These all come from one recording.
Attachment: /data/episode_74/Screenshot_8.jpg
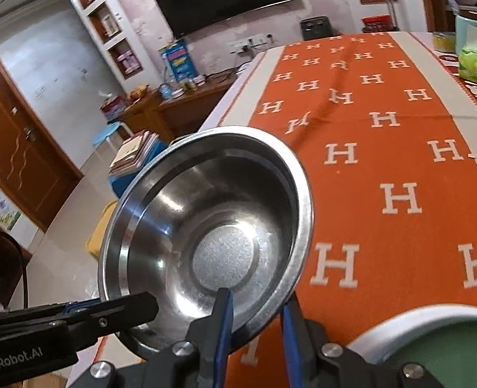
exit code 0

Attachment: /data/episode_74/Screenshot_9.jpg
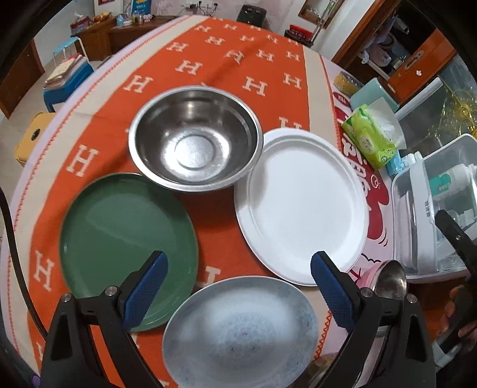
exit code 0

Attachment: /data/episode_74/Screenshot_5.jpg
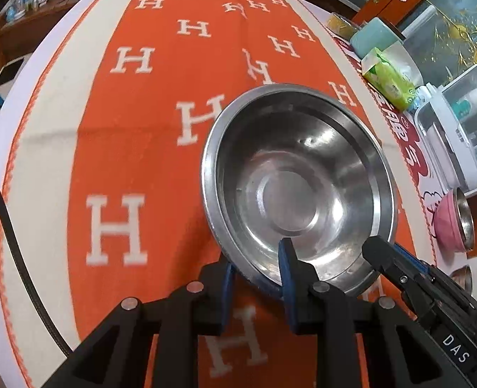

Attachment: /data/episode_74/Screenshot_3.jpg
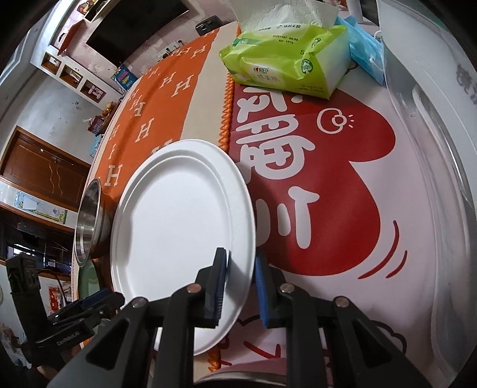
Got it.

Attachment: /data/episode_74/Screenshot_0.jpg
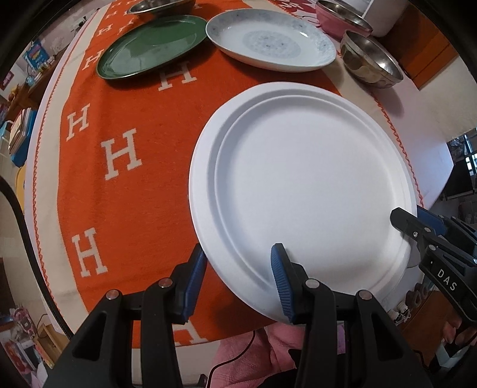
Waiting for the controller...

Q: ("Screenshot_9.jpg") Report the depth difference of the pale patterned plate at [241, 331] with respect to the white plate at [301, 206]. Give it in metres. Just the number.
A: -0.07
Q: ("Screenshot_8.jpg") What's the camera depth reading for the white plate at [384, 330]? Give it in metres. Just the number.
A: 0.16
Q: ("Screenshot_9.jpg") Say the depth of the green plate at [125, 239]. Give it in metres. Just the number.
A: 0.19
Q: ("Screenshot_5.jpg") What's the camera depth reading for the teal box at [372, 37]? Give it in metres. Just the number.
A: 0.33
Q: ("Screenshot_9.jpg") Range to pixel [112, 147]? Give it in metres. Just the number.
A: 0.23
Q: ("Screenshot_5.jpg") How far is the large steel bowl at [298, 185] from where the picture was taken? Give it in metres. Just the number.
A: 0.16
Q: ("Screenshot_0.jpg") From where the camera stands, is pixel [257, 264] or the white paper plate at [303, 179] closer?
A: pixel [257, 264]
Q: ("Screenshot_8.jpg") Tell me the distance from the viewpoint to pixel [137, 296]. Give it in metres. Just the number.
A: 0.14
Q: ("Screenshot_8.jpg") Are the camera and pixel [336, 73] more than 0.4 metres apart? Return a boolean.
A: True
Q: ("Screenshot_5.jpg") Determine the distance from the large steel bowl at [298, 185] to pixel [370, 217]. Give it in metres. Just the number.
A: 0.06
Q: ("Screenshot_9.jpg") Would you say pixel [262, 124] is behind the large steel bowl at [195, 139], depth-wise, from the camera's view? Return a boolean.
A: True
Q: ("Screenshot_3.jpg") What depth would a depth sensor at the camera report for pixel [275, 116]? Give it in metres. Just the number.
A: 0.17
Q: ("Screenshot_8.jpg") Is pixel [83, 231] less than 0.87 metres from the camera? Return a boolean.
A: False
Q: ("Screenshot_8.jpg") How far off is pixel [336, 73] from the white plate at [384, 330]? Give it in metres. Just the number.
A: 0.55
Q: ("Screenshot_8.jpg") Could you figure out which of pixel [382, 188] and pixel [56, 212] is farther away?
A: pixel [56, 212]
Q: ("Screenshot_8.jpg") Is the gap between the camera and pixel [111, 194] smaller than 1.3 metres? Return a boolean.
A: False
